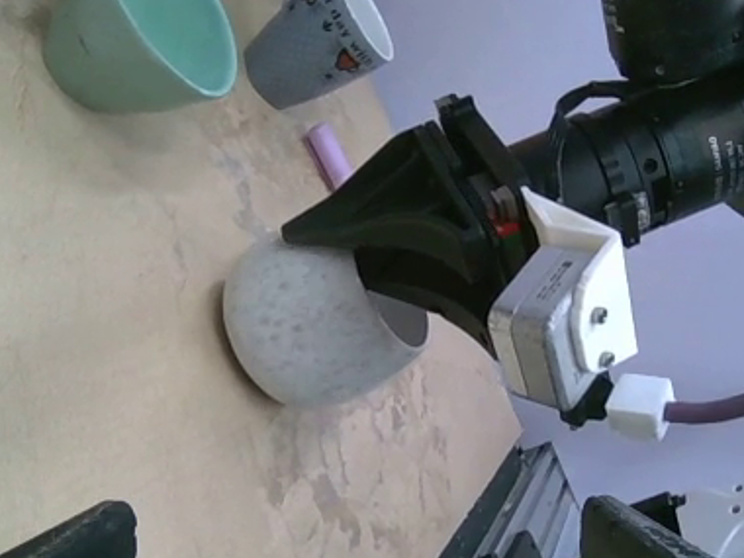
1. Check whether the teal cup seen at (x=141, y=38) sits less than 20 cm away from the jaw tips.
no
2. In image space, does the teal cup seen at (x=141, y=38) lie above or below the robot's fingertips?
above
